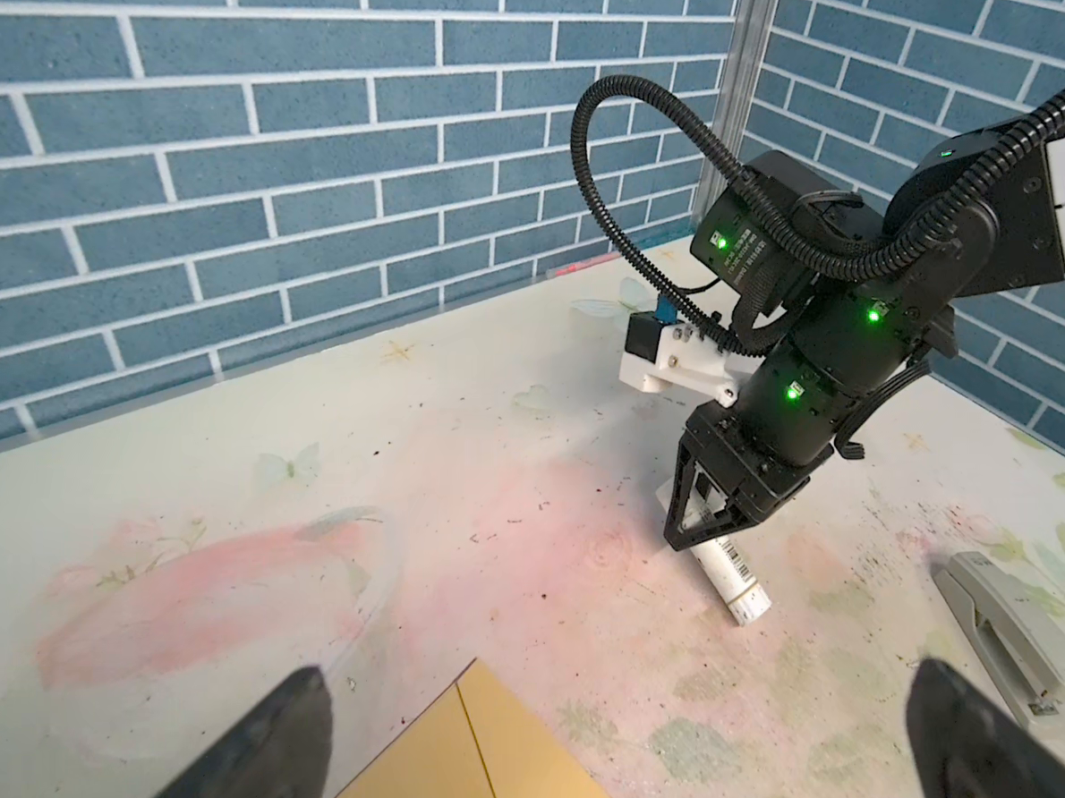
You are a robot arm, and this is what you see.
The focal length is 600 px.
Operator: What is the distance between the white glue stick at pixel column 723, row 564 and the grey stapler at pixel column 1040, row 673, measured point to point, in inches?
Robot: The distance is about 7.7in.
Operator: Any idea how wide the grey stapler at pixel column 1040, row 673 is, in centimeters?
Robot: The grey stapler at pixel column 1040, row 673: about 5.0cm.
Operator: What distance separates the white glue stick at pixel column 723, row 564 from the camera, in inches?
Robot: That's 15.8in.
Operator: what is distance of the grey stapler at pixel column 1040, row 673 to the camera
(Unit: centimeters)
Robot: Its depth is about 36.5cm.
